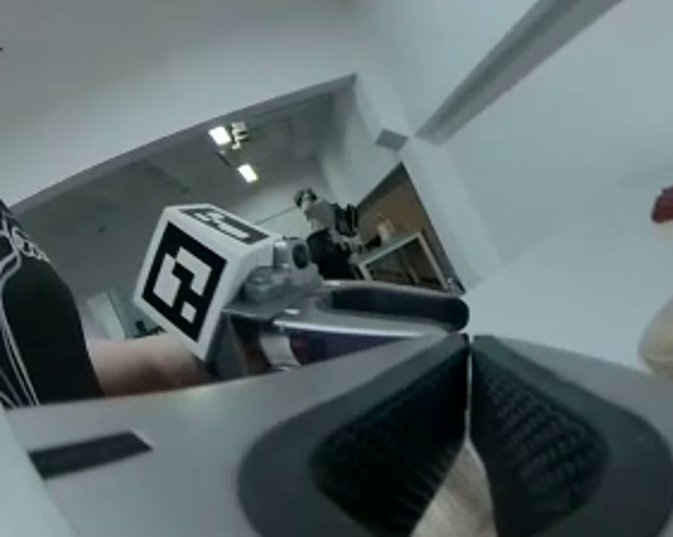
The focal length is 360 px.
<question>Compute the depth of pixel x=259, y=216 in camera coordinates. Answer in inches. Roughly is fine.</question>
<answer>It's 227 inches away.</answer>
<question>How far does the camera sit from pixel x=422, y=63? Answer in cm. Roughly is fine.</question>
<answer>It's roughly 179 centimetres from the lens.</answer>
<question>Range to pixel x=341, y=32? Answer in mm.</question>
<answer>Around 2347 millimetres.</answer>
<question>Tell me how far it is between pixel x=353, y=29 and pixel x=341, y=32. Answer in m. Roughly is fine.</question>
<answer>Best guess: 0.10 metres.</answer>
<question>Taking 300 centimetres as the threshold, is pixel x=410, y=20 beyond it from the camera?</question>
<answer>No.</answer>
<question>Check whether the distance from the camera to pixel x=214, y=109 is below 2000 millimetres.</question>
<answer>No.</answer>
